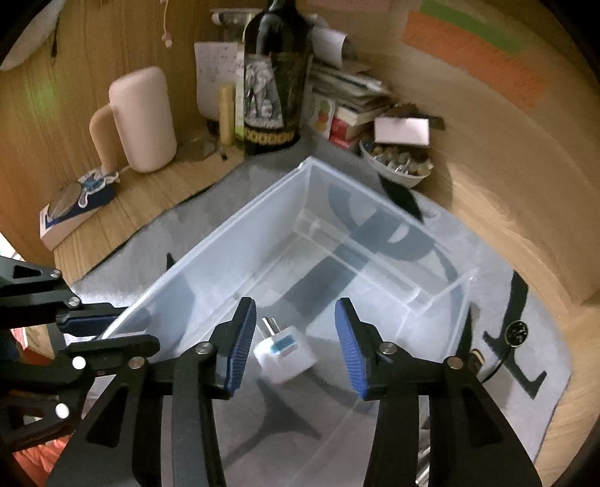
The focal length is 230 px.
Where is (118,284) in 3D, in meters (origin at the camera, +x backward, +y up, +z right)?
(-0.180, -0.036, -0.174)

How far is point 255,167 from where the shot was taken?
26.6 centimetres

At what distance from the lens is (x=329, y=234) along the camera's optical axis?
21.9 cm

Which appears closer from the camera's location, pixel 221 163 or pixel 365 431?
pixel 365 431

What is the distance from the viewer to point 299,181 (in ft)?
0.584

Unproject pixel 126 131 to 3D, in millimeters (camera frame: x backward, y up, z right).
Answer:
(-217, 155, -220)

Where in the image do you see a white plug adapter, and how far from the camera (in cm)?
(285, 354), 12.6 cm

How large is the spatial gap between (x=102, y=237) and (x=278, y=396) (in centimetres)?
26.6

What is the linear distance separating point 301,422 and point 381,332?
99mm

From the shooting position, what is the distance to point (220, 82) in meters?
0.278

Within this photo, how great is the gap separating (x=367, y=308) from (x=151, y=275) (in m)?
0.201

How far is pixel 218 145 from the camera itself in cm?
33.4

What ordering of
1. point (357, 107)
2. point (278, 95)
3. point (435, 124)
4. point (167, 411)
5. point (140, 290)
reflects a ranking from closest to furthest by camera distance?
1. point (167, 411)
2. point (140, 290)
3. point (278, 95)
4. point (357, 107)
5. point (435, 124)

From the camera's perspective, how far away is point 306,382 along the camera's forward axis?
0.153 m

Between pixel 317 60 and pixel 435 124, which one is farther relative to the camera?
pixel 435 124

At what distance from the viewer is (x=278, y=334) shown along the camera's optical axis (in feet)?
0.436

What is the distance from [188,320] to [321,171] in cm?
15.5

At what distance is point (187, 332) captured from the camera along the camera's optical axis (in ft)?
0.533
